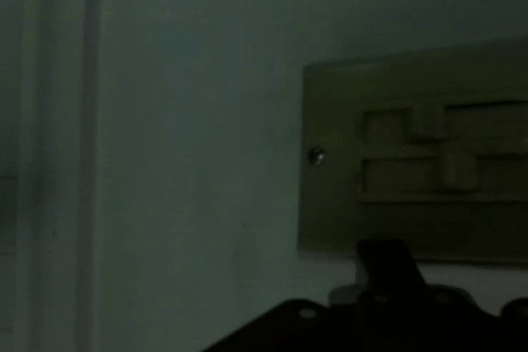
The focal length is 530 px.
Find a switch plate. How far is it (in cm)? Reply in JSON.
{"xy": [482, 165], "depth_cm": 16.2}
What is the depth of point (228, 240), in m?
0.251
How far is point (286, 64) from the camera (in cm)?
24.0
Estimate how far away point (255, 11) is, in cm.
24.7
